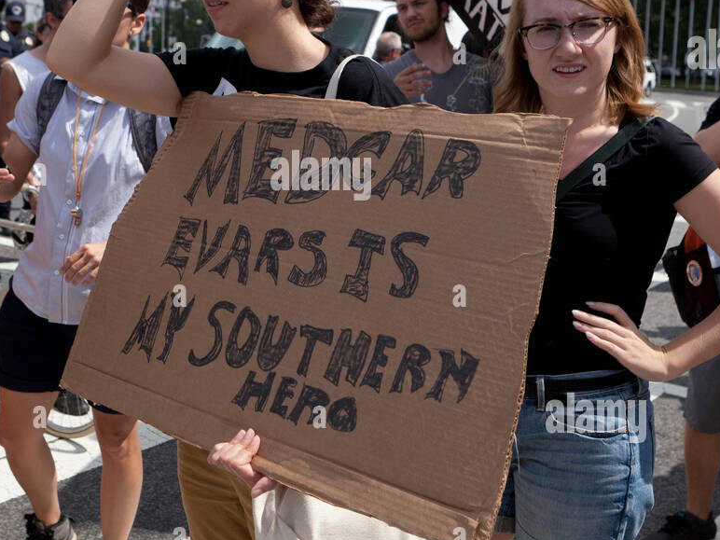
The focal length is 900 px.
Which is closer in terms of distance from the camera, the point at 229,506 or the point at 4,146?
the point at 229,506

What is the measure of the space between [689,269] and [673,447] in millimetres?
2421

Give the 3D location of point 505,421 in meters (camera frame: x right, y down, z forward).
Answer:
(0.25, 0.26, 1.60)

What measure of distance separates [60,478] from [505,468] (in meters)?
3.20

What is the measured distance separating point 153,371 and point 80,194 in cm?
130

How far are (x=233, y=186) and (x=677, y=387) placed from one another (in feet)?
14.8

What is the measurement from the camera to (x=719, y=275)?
3.08 metres

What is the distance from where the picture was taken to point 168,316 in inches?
78.8

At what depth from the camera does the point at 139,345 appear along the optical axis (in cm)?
203

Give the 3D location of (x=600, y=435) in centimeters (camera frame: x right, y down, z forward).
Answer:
(54, 37, 206)

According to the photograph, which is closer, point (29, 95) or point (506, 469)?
point (506, 469)

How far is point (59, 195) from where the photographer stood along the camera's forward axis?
310 centimetres

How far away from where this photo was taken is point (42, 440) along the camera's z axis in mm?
3118

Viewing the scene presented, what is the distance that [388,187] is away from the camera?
186 cm

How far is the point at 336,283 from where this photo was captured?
1.83 metres

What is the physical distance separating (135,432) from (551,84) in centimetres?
188

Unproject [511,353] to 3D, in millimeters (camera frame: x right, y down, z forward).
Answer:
(269, 147, 1622)

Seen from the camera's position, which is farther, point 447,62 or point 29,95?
point 447,62

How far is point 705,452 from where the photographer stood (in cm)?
374

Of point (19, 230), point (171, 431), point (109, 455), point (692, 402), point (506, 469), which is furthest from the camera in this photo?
point (19, 230)

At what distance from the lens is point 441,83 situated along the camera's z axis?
4939mm

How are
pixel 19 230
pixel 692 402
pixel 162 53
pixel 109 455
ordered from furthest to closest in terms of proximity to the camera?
pixel 19 230 → pixel 692 402 → pixel 109 455 → pixel 162 53

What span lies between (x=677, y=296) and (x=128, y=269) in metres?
1.75
